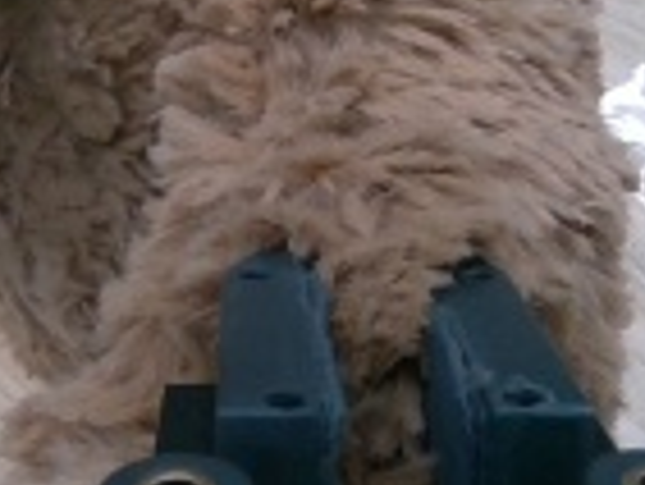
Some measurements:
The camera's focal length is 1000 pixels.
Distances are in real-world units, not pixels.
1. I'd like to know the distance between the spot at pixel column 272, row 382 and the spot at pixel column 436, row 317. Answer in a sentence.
The distance from the spot at pixel column 272, row 382 to the spot at pixel column 436, row 317 is 19 mm.
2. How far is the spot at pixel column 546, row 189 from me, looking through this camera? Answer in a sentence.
The spot at pixel column 546, row 189 has a depth from the camera of 103 mm.
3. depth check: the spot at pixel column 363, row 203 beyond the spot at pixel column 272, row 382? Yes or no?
yes
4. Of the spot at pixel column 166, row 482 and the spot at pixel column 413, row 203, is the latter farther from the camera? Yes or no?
yes
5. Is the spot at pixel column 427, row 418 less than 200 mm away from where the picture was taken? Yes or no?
yes
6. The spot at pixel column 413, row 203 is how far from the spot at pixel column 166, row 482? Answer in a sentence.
The distance separating the spot at pixel column 166, row 482 and the spot at pixel column 413, row 203 is roughly 40 mm.
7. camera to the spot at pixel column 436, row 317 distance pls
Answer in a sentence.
The camera is separated from the spot at pixel column 436, row 317 by 90 mm.
